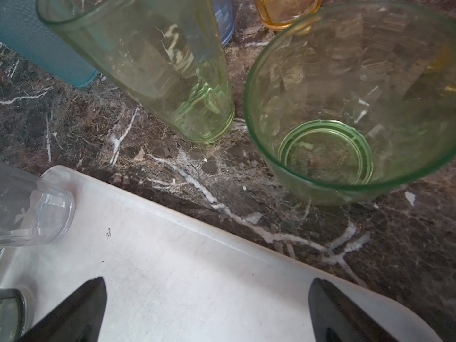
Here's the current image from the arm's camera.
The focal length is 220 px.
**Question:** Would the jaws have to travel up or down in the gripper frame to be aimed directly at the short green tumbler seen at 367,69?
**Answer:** up

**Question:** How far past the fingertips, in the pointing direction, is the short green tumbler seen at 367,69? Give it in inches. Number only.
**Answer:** 2.6

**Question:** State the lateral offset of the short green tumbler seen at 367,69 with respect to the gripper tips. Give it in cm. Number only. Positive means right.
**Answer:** 8.8

